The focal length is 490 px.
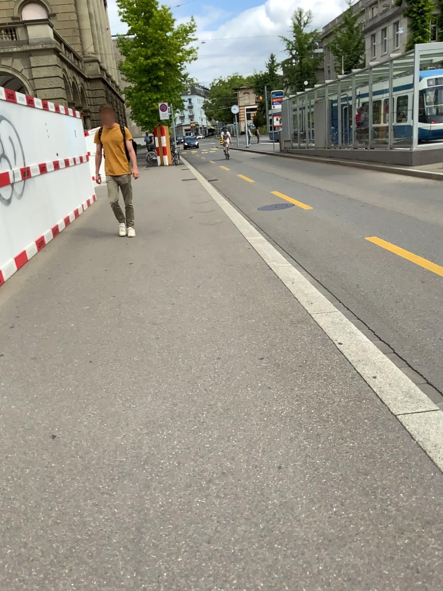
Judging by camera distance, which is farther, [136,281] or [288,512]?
[136,281]

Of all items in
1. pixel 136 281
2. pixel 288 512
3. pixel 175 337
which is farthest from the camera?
pixel 136 281

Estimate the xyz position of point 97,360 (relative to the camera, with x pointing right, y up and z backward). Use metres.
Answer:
(-0.85, -0.45, -3.29)

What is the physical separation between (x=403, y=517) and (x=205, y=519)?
0.74 m

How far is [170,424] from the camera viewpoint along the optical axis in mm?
2506

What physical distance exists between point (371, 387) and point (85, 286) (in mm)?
3135

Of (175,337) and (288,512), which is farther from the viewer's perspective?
(175,337)

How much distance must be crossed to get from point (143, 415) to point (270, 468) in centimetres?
80

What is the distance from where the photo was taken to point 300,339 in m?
3.42

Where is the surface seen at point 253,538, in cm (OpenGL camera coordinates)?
(11, -89, -177)

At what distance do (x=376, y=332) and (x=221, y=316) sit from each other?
1199 mm

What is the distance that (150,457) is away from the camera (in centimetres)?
226

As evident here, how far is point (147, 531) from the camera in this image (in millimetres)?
1831

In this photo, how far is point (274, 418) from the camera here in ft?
8.23

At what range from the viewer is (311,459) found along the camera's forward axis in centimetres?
218

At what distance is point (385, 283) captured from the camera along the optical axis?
4.64 m

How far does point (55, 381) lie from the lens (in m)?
3.04

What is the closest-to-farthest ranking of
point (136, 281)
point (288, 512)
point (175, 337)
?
point (288, 512)
point (175, 337)
point (136, 281)

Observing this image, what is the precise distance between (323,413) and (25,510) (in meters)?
1.45

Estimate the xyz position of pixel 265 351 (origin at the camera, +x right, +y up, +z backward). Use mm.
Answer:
(288, -383, -3279)

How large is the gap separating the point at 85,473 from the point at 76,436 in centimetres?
32

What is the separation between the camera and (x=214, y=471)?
2.14 metres
